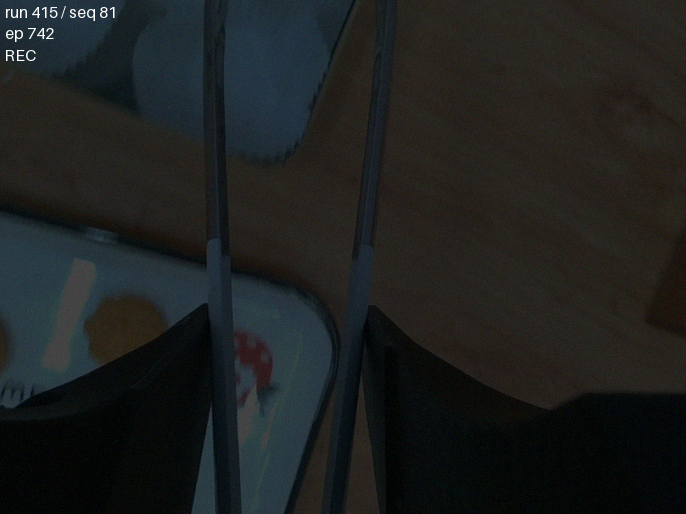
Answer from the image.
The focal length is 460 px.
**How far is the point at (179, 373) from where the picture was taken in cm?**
9.5 cm

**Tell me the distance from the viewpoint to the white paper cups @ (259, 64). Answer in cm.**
23.1 cm

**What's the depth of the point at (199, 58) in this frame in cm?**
21.8 cm

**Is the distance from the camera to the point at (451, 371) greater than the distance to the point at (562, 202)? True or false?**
False

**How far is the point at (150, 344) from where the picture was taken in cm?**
10.4 cm

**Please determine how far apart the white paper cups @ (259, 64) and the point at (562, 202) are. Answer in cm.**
19.7 cm

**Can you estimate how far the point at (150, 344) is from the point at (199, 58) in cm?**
16.5 cm

